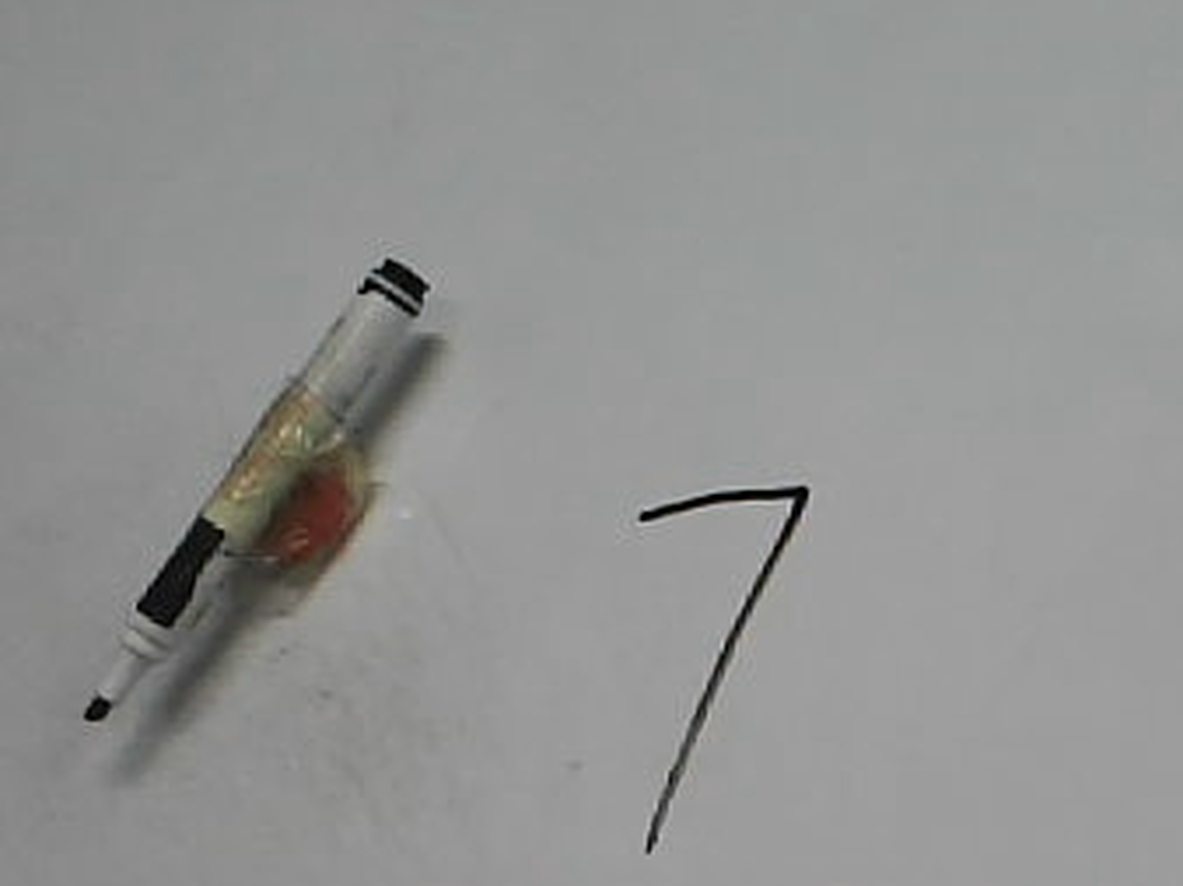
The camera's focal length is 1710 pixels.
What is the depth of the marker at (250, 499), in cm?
42.6
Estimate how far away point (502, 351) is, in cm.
44.7
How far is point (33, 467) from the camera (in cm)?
50.0
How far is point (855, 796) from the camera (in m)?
0.368
